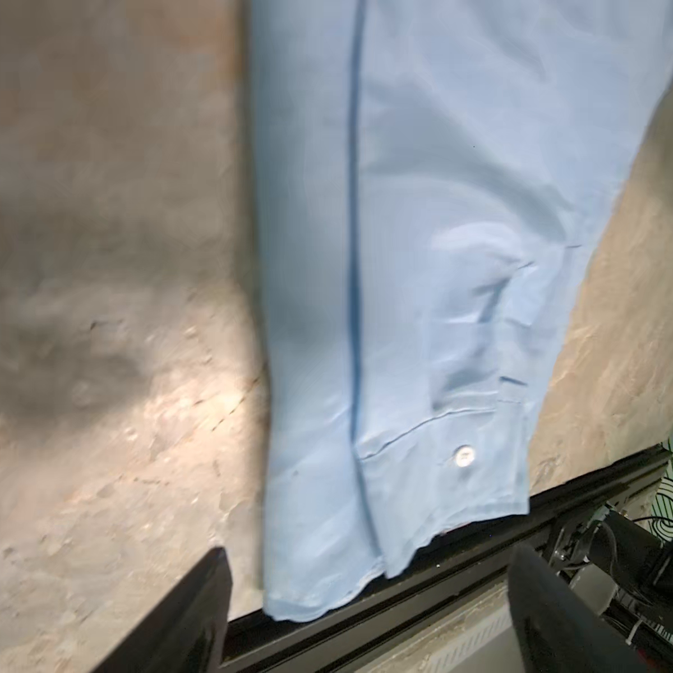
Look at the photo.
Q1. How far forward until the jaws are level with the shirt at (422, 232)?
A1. Roughly 3.2 inches ahead of the tips.

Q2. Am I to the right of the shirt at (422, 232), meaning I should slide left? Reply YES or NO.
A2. NO

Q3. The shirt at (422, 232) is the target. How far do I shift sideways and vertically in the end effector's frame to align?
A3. Shift 0.8 inches to the right and 2.4 inches up.

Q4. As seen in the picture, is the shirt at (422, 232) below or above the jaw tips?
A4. In the picture, the shirt at (422, 232) is above the jaw tips.

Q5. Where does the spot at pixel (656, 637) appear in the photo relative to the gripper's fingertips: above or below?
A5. In the photo, the spot at pixel (656, 637) is below the gripper's fingertips.

